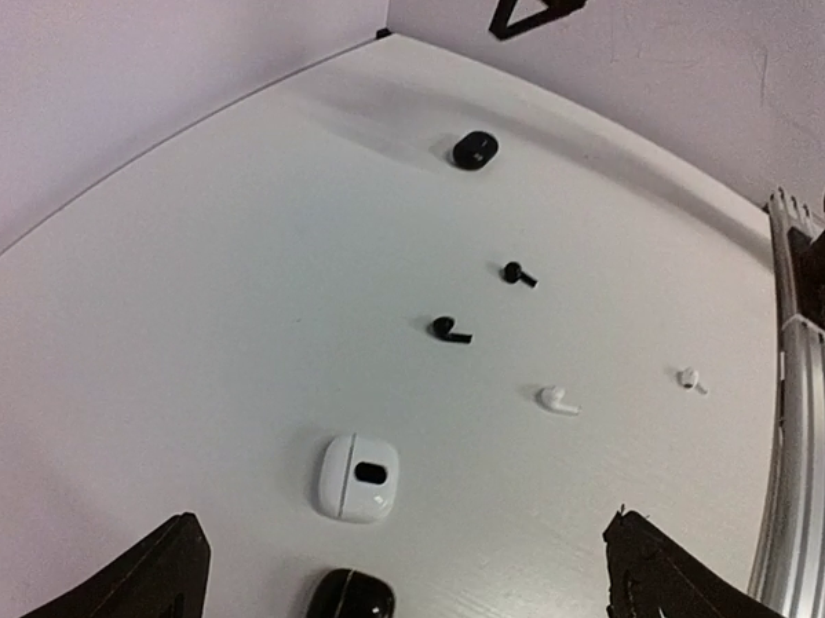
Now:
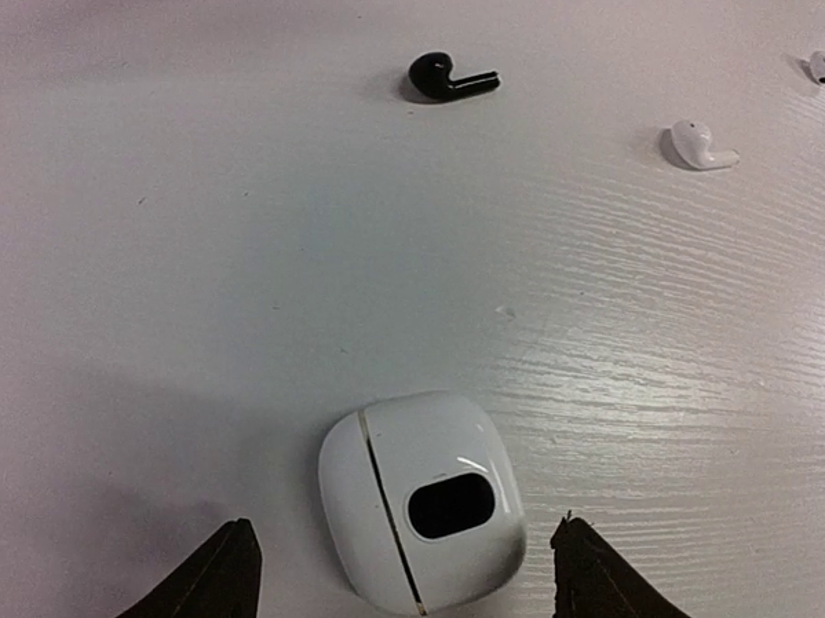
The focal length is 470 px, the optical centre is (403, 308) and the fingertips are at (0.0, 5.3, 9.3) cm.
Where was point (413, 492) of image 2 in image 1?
[360, 461]
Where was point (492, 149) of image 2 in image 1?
[451, 369]
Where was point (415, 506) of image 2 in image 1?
[358, 467]
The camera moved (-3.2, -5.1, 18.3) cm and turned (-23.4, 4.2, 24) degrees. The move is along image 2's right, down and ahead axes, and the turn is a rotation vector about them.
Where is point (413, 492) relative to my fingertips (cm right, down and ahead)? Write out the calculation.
In image 1: (360, 461)
Lens distortion: small
With the camera's turn undone = (360, 461) rotated by (23.4, -4.2, -24) degrees = (353, 280)
Disparity in y = 280 − 492 = -212 px
Pixels from centre = 280 − 308 = -28 px
Depth = (focal length × move down − pixels from centre × move ahead) / disparity = (470 × (-5.1) − (-28) × 18.3) / (-212) = (-2397 − (-512.4)) / (-212) = -1884.6 / (-212) = 8.9 cm
Right of the camera ≈ 0.2 cm
Down from the camera ≈ 3.7 cm
From the fingertips = (right, down, depth) − fingertips = (0.2, 3.7, 8.9) − (0.0, 5.3, 9.3) = (0.2, -1.6, -0.4) cm
Between the fingers? maybe
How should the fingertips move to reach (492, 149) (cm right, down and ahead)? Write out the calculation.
In image 1: (451, 369)
Lens distortion: small
With the camera's turn undone = (451, 369) rotated by (23.4, -4.2, -24) degrees = (398, 160)
Disparity in x = 398 − 492 = -94 px
Pixels from centre = 398 − 403 = -5 px
Depth = (focal length × move right − pixels from centre × move ahead) / disparity = (470 × (-3.2) − (-5) × 18.3) / (-94) = (-1504 − (-91.5)) / (-94) = -1412.5 / (-94) = 15.0 cm
Right of the camera ≈ 3.0 cm
Down from the camera ≈ -5.4 cm
From the fingertips = (right, down, depth) − fingertips = (3.0, -5.4, 15.0) − (0.0, 5.3, 9.3) = (3.0, -10.7, 5.7) cm
Between the fingers? no
